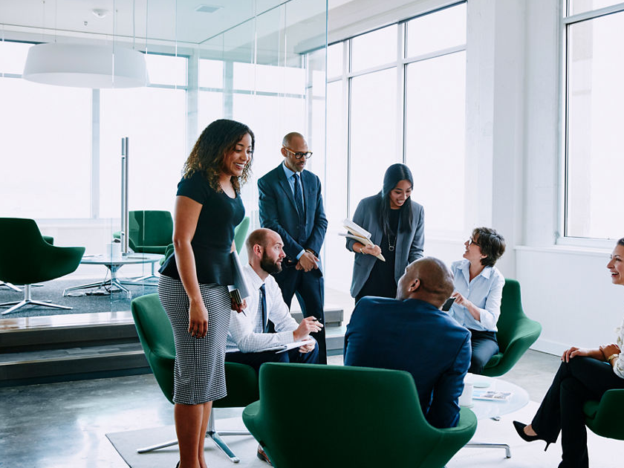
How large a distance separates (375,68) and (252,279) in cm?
596

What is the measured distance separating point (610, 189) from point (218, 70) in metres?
3.32

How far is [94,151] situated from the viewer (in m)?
11.1

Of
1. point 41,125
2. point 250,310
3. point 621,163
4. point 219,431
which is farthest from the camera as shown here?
point 41,125

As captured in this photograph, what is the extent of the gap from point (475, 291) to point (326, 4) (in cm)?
353

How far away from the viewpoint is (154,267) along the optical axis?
9508 mm

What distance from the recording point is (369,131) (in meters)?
9.25

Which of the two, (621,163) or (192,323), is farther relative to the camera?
(621,163)

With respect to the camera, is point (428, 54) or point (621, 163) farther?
point (428, 54)

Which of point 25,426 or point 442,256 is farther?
point 442,256

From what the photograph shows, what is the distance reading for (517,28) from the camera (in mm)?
6387

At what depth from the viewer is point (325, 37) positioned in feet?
21.0

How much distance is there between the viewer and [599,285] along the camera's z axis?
18.6 ft

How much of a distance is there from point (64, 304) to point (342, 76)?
15.0ft

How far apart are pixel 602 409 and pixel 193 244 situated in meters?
1.78

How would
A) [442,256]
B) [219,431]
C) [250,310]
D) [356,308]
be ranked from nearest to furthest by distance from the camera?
[356,308] < [250,310] < [219,431] < [442,256]

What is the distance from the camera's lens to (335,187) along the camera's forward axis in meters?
9.94

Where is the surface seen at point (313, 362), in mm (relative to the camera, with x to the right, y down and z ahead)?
(9, 689, 4058)

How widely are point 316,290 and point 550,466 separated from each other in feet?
5.66

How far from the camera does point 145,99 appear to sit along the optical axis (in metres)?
5.75

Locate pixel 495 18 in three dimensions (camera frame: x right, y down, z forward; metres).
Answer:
(1.60, -1.88, 6.32)

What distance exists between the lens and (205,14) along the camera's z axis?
5.95 meters

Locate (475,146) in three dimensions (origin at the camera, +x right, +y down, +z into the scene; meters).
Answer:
(1.56, -0.83, 6.99)
